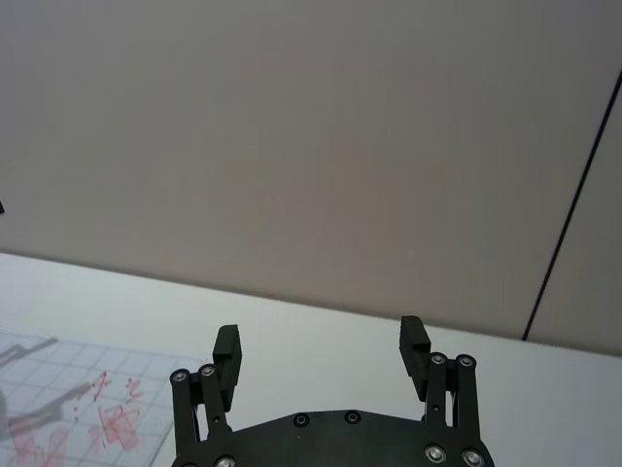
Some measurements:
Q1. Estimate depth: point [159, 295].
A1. 19.2in.

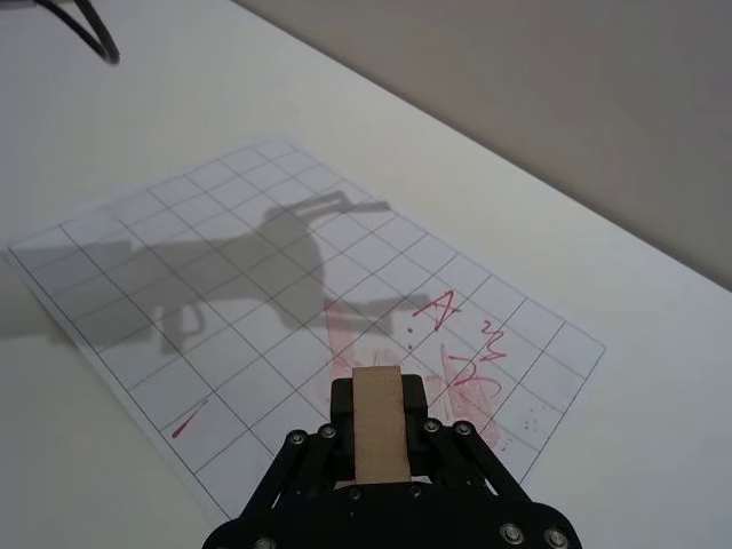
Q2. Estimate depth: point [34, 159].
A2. 14.1in.

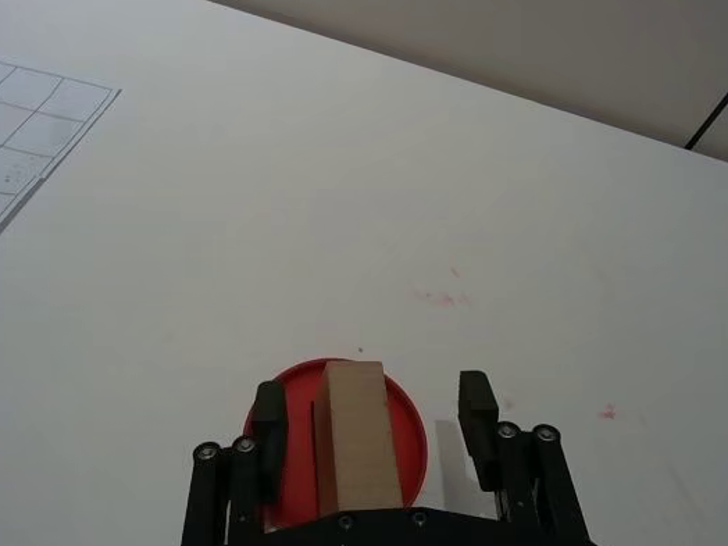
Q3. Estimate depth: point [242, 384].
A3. 8.6in.

